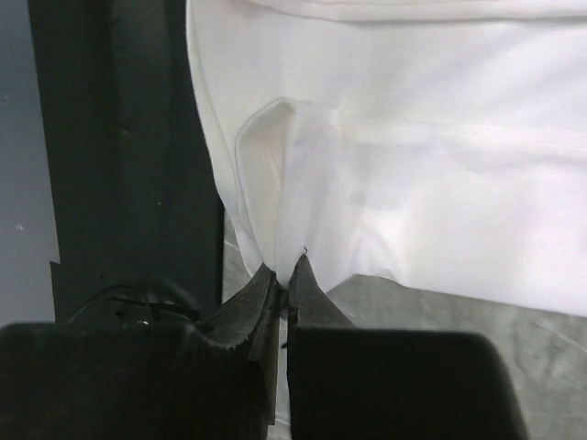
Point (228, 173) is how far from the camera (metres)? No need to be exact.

It's 0.21 m away.

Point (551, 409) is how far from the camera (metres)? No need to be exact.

It's 0.22 m away.

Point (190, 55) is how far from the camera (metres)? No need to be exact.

It's 0.19 m away.

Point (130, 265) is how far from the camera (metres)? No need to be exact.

It's 0.24 m away.

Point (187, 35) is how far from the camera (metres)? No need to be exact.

It's 0.19 m away.

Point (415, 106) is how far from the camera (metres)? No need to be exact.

It's 0.18 m away.

